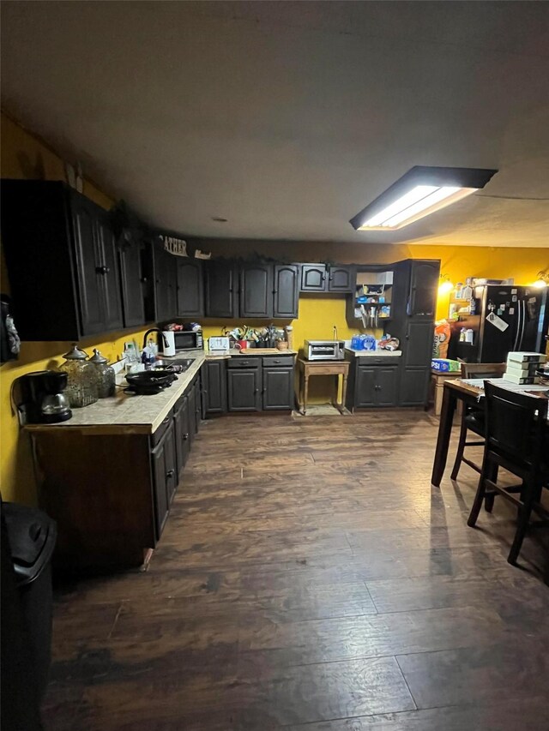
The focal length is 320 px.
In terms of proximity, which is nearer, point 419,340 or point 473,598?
point 473,598

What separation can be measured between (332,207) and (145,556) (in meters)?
3.02

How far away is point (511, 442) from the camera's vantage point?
75.4 inches

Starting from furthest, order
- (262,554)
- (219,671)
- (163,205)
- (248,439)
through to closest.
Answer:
1. (248,439)
2. (163,205)
3. (262,554)
4. (219,671)

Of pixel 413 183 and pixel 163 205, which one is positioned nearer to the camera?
pixel 413 183

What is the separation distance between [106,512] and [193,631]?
0.77 metres

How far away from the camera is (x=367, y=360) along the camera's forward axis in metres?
4.42

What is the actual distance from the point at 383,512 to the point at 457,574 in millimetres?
604

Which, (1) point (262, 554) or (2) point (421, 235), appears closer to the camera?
(1) point (262, 554)

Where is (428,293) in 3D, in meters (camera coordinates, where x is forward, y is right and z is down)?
(4.30, 2.10, -0.98)

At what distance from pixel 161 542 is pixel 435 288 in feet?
14.1

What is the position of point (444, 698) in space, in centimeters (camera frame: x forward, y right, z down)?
(125, 68, 132)

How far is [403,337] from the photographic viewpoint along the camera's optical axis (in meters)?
4.43

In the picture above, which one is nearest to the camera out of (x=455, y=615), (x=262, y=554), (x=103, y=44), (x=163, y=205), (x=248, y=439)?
(x=103, y=44)

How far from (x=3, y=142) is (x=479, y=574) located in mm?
3358

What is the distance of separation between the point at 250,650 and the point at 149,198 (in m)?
3.07

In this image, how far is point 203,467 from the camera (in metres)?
2.98

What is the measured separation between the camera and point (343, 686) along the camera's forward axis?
1.29 m

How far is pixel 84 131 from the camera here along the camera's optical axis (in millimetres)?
1606

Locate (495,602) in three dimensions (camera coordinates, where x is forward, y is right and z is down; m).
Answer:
(1.66, 1.16, 1.25)

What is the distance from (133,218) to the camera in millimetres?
2455

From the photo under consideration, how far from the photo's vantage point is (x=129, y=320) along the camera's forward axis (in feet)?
8.05

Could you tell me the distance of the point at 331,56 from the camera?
1.09m
